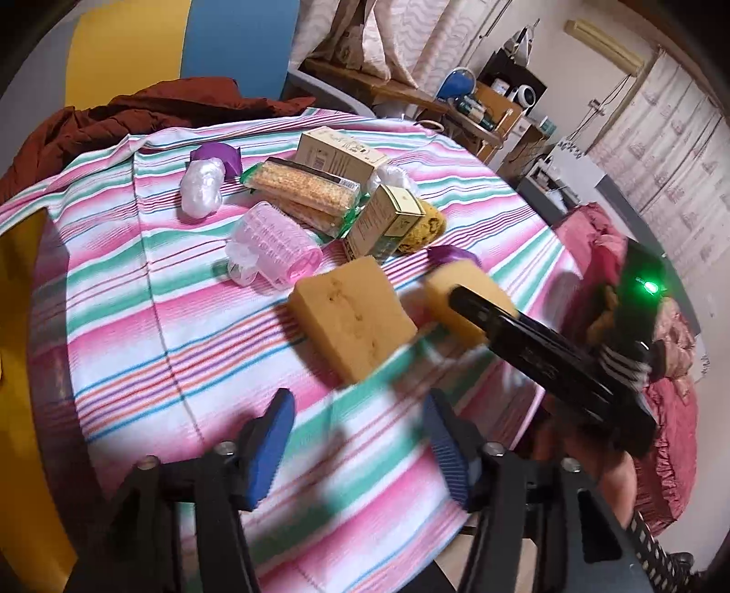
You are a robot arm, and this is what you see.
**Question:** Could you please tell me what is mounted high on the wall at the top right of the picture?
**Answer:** A long, cream-coloured air conditioner unit

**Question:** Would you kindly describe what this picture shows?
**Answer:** A gripper's dark jaws reach over a table with a striped cloth, where sponge-like blocks, small boxes, packets and other items lie, with a cluttered room behind.

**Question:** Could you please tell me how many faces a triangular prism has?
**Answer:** Five faces

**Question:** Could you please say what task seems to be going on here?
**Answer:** Someone seems to be using grippers to handle items on a table.

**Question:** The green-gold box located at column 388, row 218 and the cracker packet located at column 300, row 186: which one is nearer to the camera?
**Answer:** The green-gold box is nearer the lens.

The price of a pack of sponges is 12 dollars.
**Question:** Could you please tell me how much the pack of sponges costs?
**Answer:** The pack of sponges costs 12 dollars.

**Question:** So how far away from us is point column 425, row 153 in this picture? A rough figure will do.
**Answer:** Somewhere near 465 mm.

